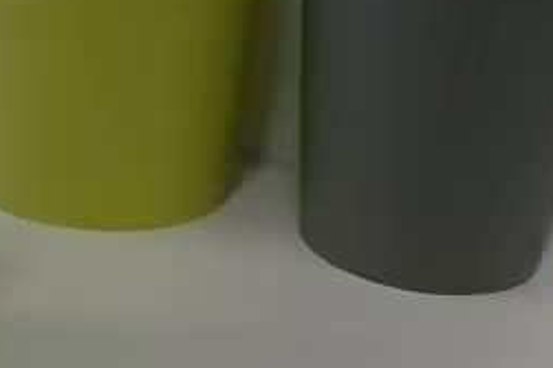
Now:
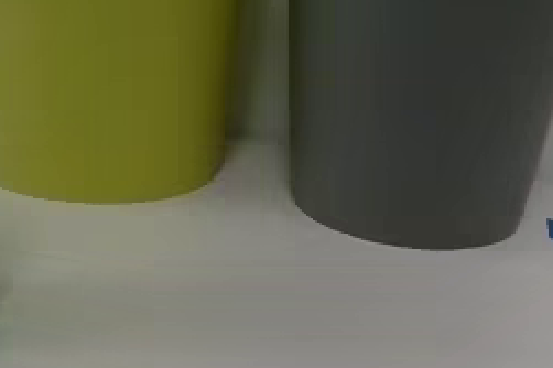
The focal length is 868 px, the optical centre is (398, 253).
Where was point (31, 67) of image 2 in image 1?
[30, 87]
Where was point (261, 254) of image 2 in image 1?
[256, 293]
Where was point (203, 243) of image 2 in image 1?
[197, 279]
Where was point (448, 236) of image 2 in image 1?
[458, 282]
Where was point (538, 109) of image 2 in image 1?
out of view
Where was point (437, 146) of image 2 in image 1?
[448, 187]
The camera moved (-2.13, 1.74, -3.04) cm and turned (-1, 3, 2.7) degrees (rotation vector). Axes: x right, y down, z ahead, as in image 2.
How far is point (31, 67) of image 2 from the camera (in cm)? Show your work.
In image 1: (30, 87)
Lens distortion: small
Without the rotation = (30, 87) rotated by (1, -3, -2.7) degrees = (-34, 86)
Shift in x = -34 - 31 = -65 px
Pixels from centre = -34 - 398 = -432 px
Depth = (focal length × move right - pixels from centre × move ahead) / shift = (868 × (-2.13) - (-432) × (-3.04)) / (-65) = (-1848.84 - 1313.28) / (-65) = -3162.12 / (-65) = 48.6 cm
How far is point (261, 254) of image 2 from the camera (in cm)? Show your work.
In image 1: (256, 293)
Lens distortion: small
Without the rotation = (256, 293) rotated by (1, -3, -2.7) degrees = (211, 286)
Shift in x = 211 - 261 = -50 px
Pixels from centre = 211 - 398 = -187 px
Depth = (focal length × move right - pixels from centre × move ahead) / shift = (868 × (-2.13) - (-187) × (-3.04)) / (-50) = (-1848.84 - 568.48) / (-50) = -2417.32 / (-50) = 48.3 cm
